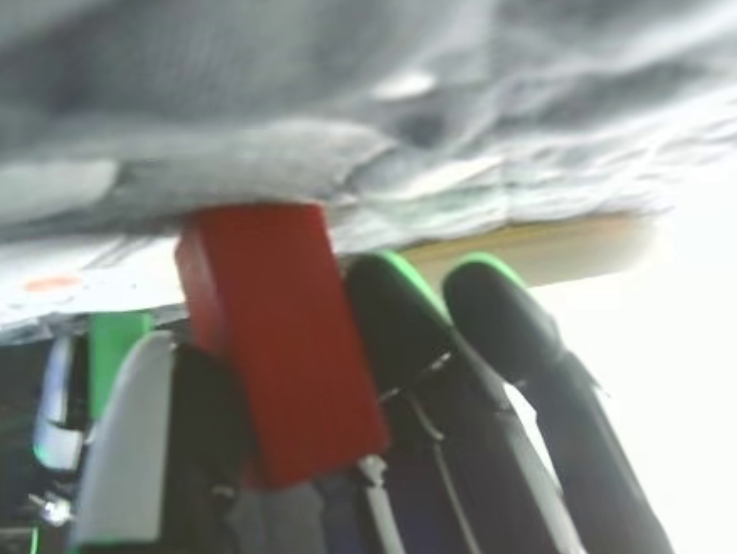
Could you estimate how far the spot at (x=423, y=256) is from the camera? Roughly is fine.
Close to 22 cm.
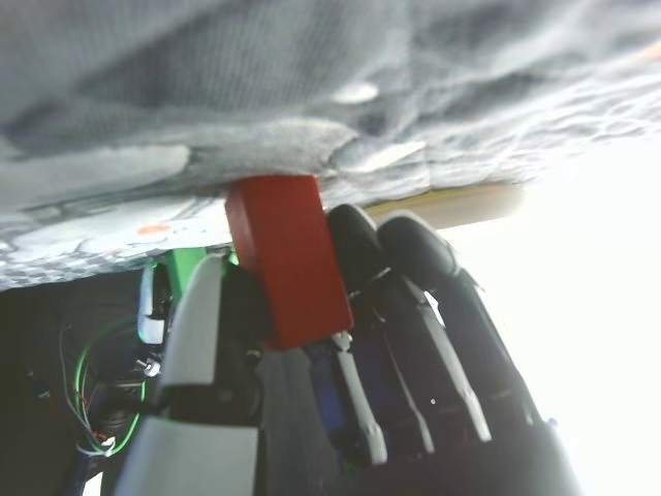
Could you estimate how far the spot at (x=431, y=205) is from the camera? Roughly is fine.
Close to 21 cm.
